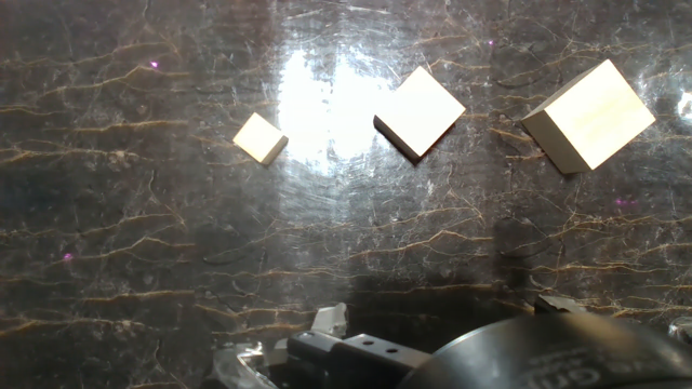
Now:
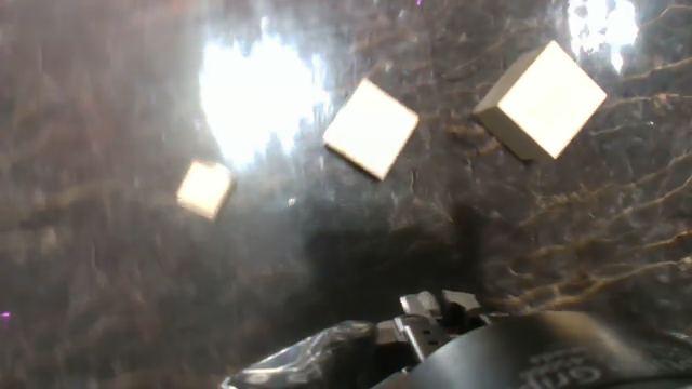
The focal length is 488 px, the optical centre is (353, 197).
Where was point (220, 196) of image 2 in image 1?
[270, 149]
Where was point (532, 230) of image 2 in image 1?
[561, 244]
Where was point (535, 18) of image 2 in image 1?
[598, 43]
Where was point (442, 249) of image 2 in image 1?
[467, 244]
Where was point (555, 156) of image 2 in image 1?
[593, 168]
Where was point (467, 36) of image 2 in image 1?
[528, 49]
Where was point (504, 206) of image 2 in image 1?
[536, 216]
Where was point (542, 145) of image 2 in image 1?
[583, 156]
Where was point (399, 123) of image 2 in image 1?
[445, 110]
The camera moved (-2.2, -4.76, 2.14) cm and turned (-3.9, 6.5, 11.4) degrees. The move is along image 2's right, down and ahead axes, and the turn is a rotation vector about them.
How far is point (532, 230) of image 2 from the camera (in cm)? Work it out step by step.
Match in image 1: (561, 244)
Lens distortion: small
With the camera's turn undone = (561, 244) rotated by (3.9, -6.5, -11.4) degrees = (500, 175)
Parallax in y = 175 − 230 = -55 px
Pixels from centre = 175 − 197 = -22 px
Depth = (focal length × move down − pixels from centre × move ahead) ÷ parallax = (488 × (-4.76) − (-22) × 2.14) ÷ (-55) = (-2322.88 − (-47.08)) ÷ (-55) = -2275.8 ÷ (-55) = 41.4 cm
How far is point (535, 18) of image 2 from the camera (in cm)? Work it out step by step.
Match in image 1: (598, 43)
Lens distortion: small
With the camera's turn undone = (598, 43) rotated by (3.9, -6.5, -11.4) degrees = (501, -26)
Parallax in y = -26 − 18 = -44 px
Pixels from centre = -26 − 197 = -223 px
Depth = (focal length × move down − pixels from centre × move ahead) ÷ parallax = (488 × (-4.76) − (-223) × 2.14) ÷ (-44) = (-2322.88 − (-477.22)) ÷ (-44) = -1845.66 ÷ (-44) = 41.9 cm
